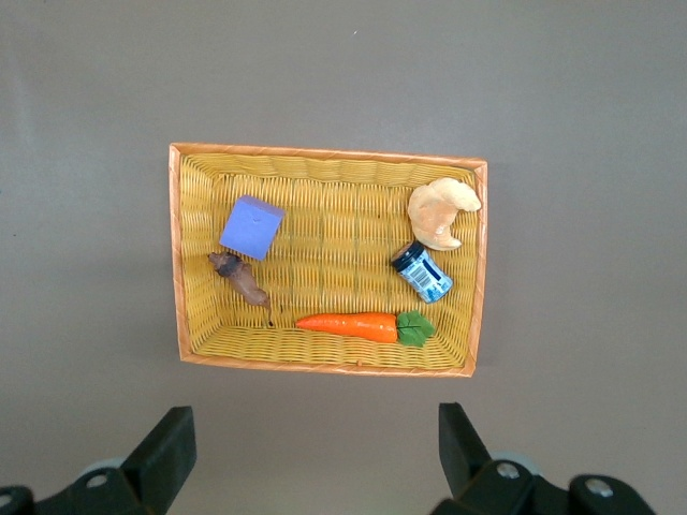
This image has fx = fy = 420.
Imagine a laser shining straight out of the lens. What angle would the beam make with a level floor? 82°
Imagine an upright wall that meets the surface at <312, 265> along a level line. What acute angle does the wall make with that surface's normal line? 1°
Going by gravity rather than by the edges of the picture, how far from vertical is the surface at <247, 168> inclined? 25°
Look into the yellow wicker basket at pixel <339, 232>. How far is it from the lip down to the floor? 6.4 cm
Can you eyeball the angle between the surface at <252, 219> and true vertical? 86°
